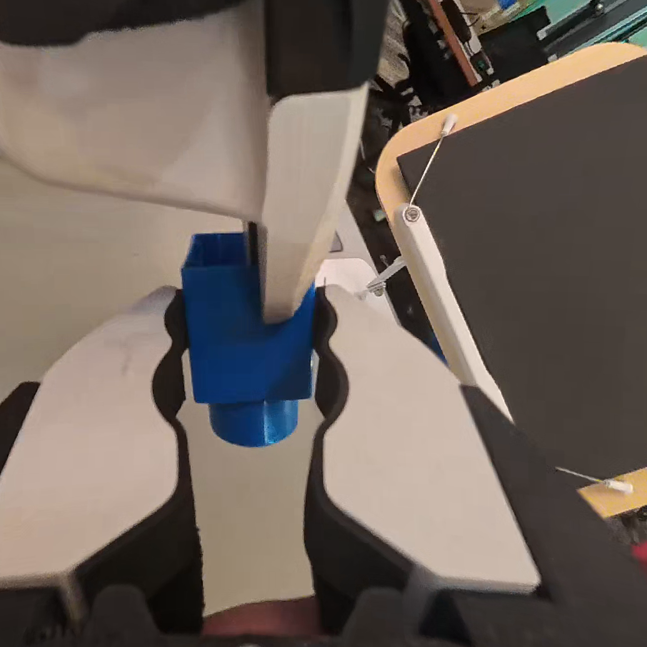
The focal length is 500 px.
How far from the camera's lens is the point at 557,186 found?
0.420 meters

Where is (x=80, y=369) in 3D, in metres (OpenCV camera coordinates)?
(-0.047, 0.009, 0.089)

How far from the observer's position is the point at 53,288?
27.6 centimetres

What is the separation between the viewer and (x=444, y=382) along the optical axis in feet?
0.320

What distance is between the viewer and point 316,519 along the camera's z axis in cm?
7.3

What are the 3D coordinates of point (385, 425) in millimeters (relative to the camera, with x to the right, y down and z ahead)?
(9, 17, 86)

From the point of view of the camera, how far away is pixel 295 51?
7.0 cm

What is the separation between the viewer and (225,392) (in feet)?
0.423

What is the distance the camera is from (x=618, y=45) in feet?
1.432

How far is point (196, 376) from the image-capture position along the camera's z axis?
0.126 metres

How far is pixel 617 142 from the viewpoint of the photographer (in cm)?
42.6

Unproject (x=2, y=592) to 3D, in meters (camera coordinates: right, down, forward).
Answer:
(-0.039, 0.032, 0.055)
